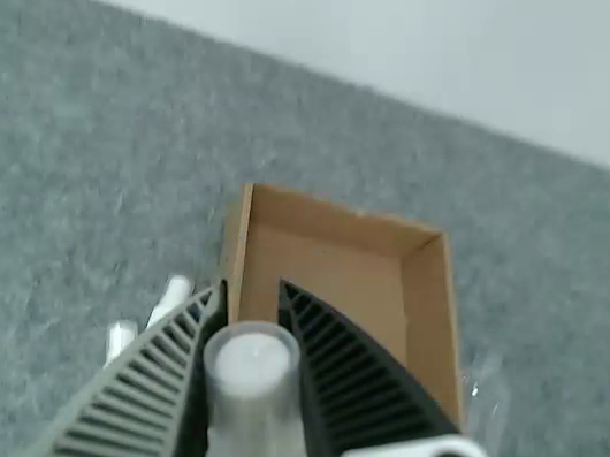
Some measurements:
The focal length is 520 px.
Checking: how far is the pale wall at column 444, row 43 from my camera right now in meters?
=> ~0.550 metres
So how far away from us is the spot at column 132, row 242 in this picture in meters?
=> ~0.391 metres
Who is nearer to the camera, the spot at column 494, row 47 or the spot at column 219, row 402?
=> the spot at column 219, row 402
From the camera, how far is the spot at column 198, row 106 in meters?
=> ~0.486 metres
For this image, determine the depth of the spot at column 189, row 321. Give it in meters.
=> ~0.114 metres
